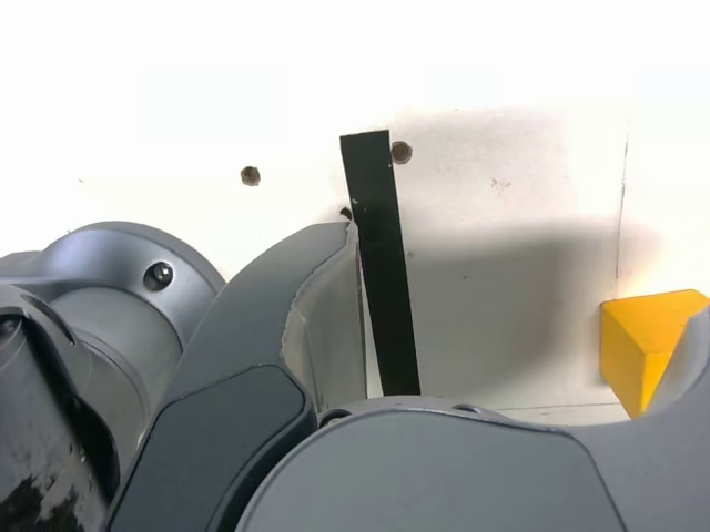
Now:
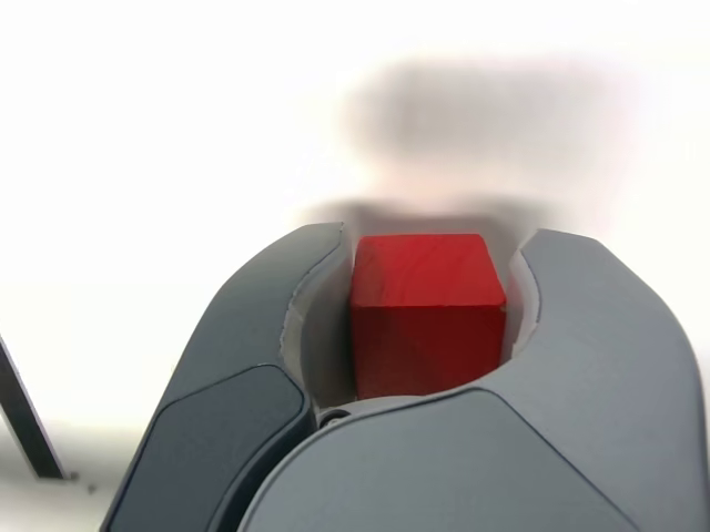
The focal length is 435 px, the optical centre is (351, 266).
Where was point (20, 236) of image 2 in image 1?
[467, 48]
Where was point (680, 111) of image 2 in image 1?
out of view
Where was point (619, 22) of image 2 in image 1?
out of view
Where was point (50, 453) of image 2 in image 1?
[413, 376]
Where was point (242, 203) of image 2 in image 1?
out of view
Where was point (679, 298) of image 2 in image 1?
out of view
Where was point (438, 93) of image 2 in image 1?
out of view
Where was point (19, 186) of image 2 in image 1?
out of view
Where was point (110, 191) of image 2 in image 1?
out of view
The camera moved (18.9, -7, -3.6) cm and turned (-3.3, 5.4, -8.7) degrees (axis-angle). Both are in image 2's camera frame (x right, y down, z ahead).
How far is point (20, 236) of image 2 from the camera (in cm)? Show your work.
Same point in image 1: (467, 48)
Lens distortion: small
Without the rotation = (467, 48) rotated by (3.3, -5.4, 8.7) degrees = (460, 39)
Disparity in x = 460 - 20 = 440 px
Pixels from centre = 460 - 351 = 109 px
Depth = (focal length * move right - pixels from centre * move ahead) / disparity = (435 * 18.9 - 109 * (-3.6)) / 440 = (8221.5 - (-392.4)) / 440 = 8613.9 / 440 = 19.6 cm
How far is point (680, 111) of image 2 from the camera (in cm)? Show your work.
Same point in image 1: out of view, so can't triangulate
Depth: about 15.0 cm
